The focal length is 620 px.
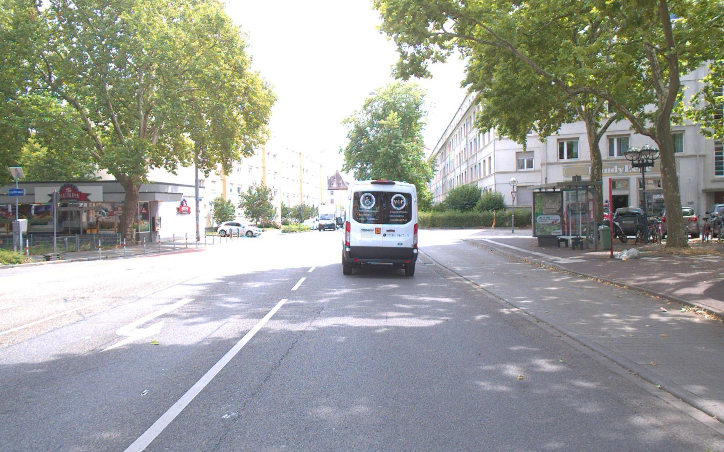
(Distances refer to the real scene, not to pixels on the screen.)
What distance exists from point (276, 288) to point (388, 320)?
189 inches

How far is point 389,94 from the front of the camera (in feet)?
242

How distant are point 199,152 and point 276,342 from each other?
4046 centimetres

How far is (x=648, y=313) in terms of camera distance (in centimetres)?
993

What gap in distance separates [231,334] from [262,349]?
1172mm

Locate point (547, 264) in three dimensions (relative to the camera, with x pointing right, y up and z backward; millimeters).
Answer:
(5766, -1137, -19325)

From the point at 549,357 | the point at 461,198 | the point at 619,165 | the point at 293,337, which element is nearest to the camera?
the point at 549,357

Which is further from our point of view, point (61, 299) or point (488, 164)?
point (488, 164)

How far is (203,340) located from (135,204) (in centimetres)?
3514

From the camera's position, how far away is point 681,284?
1257cm

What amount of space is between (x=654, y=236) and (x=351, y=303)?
20.0 metres

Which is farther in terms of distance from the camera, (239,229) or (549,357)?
(239,229)

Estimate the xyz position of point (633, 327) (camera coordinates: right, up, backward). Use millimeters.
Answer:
(3849, -1367, -8787)

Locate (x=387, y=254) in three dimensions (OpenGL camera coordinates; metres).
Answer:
(0.65, -0.70, -15.96)

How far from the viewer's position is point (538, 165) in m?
56.5

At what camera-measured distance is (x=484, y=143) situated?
64.1 metres

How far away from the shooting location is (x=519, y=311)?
10.7 m

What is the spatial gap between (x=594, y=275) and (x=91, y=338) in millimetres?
11969

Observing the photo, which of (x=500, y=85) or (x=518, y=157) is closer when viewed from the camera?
(x=500, y=85)

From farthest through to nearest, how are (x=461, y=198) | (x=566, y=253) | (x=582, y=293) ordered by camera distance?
1. (x=461, y=198)
2. (x=566, y=253)
3. (x=582, y=293)

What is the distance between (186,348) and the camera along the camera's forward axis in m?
7.62

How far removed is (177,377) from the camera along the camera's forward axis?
6.27 meters

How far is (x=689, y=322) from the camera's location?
906cm
